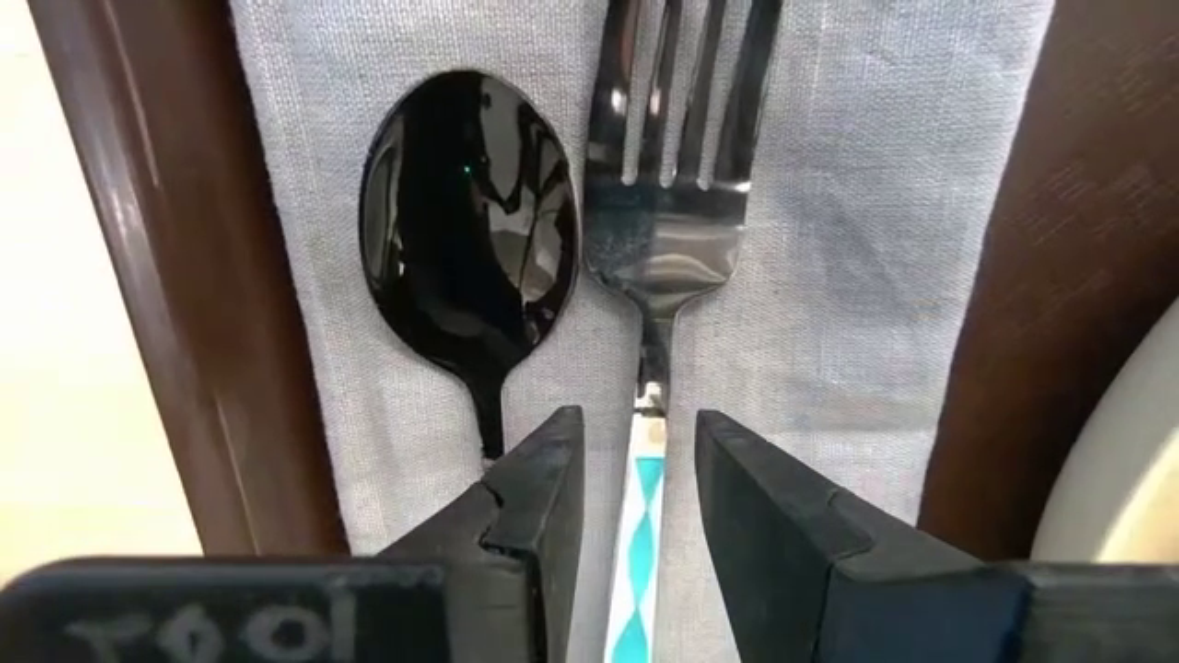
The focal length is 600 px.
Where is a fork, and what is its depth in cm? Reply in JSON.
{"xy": [665, 227], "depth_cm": 9.7}
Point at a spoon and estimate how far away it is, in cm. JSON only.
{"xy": [468, 210], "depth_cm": 9.0}
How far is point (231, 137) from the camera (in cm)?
9.2
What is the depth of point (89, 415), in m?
0.118
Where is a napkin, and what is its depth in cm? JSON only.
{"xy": [813, 350], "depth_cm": 11.1}
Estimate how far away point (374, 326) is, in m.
0.103
